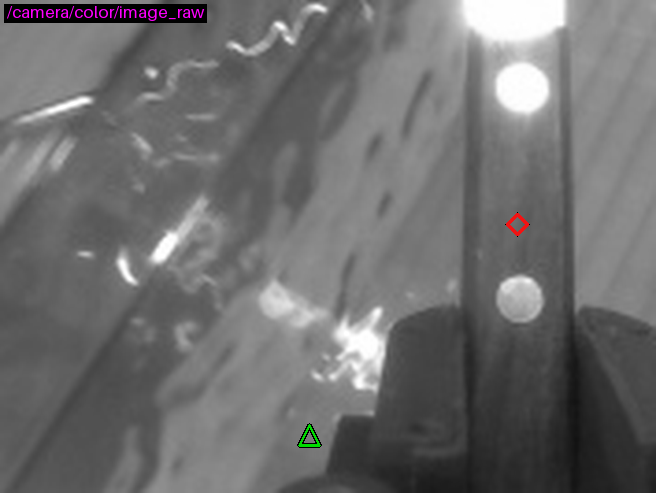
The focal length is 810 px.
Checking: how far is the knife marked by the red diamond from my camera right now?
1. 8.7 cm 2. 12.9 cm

1.

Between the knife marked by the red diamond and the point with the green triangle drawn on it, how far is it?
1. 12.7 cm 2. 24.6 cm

1.

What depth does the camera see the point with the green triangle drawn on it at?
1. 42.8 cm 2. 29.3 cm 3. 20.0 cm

3.

